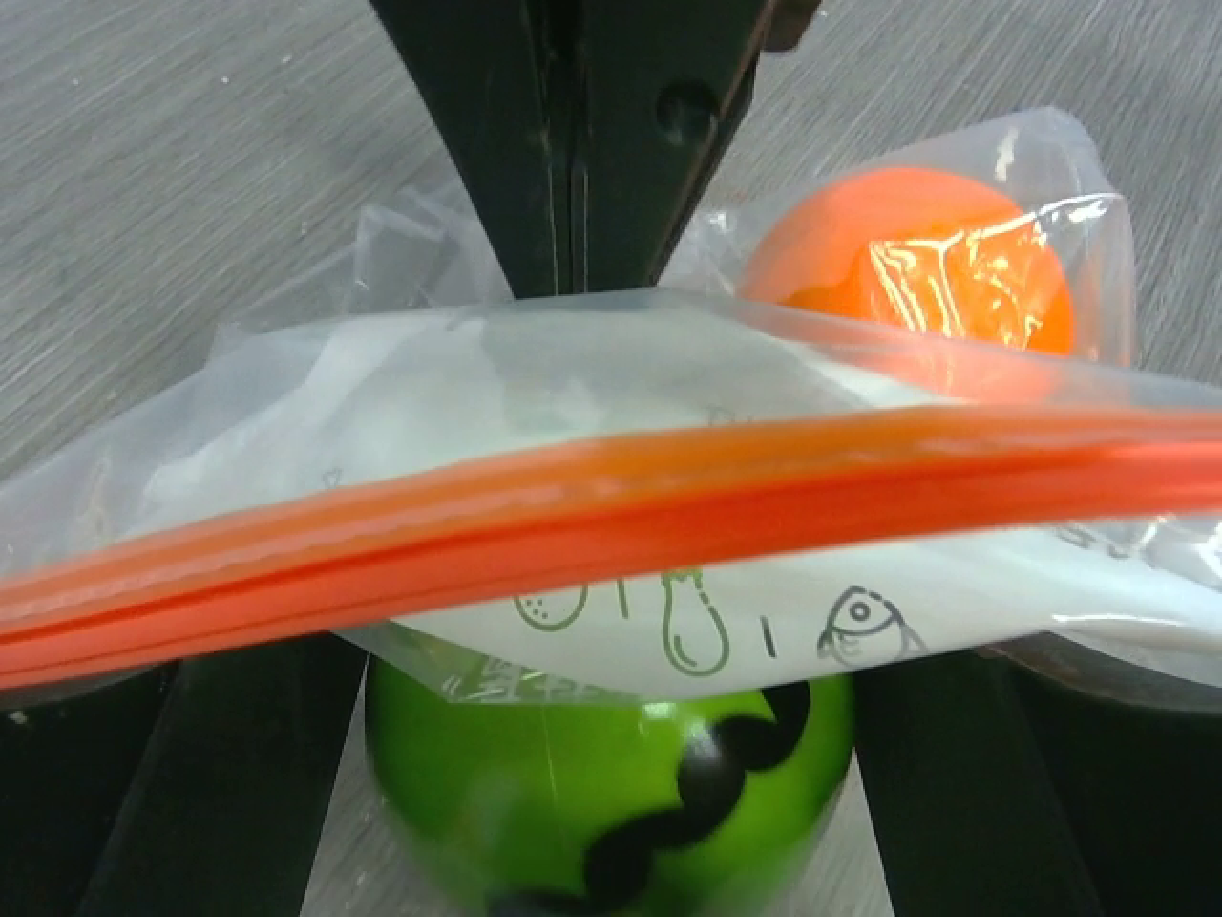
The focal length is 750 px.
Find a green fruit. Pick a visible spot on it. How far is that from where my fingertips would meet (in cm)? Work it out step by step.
Where the fingertips would meet: pixel (600, 547), depth ≈ 14.9 cm
Green fruit: pixel (646, 810), depth ≈ 9.5 cm
Ahead = object depth − fingertip depth = 9.5 − 14.9 = -5.4 cm
Right of the fingertips ≈ 0.7 cm
Down from the fingertips ≈ 2.8 cm
Total distance = √(ahead² + right² + down²) = √((-5.4)² + 0.7² + 2.8²) = 6.1 cm
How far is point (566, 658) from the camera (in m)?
0.082
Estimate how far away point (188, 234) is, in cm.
22.1
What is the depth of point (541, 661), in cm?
8.2
